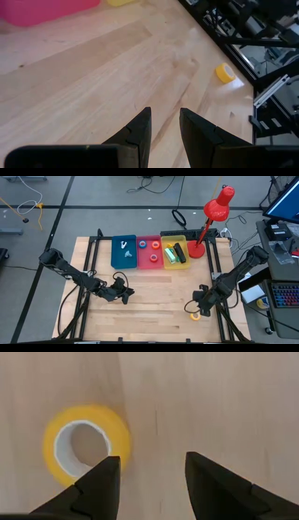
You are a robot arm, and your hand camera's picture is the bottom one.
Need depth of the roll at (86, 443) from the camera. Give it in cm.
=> 20 cm
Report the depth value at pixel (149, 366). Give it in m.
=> 0.19 m
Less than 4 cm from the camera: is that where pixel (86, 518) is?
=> no
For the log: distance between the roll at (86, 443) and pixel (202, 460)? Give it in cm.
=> 13 cm
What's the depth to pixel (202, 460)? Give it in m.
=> 0.10 m
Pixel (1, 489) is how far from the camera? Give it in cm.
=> 22 cm
